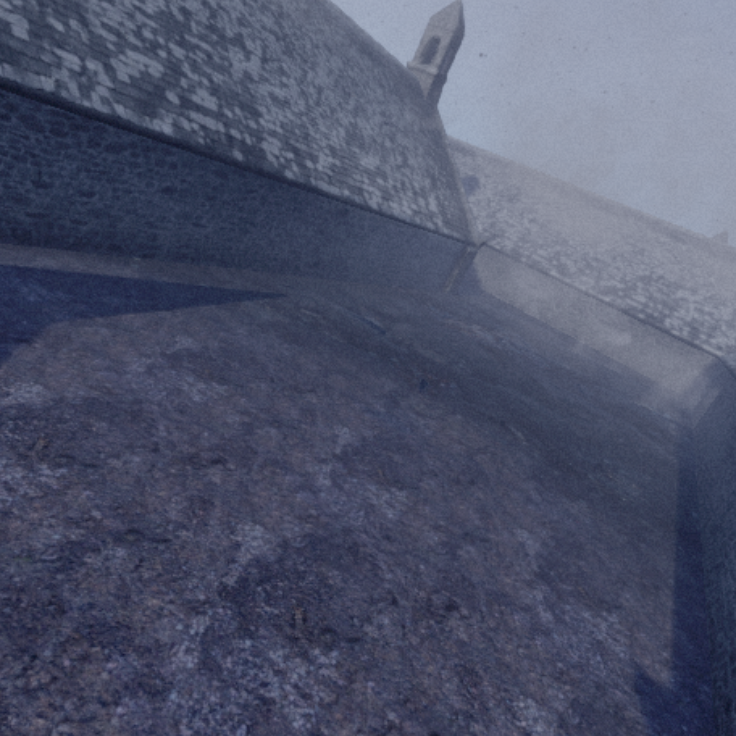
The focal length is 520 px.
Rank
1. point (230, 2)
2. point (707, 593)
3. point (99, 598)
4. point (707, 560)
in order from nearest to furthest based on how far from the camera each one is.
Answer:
point (99, 598) → point (707, 593) → point (707, 560) → point (230, 2)

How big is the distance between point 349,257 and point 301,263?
106 inches

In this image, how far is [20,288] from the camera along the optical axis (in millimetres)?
8221

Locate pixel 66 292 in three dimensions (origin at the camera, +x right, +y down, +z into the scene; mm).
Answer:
(-5369, -1340, 8809)

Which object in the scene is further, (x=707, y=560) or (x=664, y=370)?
(x=664, y=370)

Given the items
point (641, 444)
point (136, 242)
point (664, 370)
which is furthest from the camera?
point (664, 370)

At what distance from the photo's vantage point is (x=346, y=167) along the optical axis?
17.5 m

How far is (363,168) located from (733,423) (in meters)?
14.5

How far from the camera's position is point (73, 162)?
9.68m

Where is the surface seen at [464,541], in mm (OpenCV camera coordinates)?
(1339, 2467, 7524)

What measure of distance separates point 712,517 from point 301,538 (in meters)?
10.4

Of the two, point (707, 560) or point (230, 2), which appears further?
point (230, 2)

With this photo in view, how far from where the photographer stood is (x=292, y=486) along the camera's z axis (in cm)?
683

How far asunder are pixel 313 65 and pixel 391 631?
1807 centimetres

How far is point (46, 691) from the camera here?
11.4ft

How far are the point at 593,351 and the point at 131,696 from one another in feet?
108

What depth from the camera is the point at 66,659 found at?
12.2ft

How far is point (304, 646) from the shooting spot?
4775 millimetres

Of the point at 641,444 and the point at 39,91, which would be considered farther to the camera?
the point at 641,444

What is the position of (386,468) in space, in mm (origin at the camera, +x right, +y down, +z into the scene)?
(267, 1613, 8371)

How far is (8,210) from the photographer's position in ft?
30.3

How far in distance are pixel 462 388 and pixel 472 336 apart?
7.09m

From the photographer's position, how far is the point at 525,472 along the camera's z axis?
10.8 m
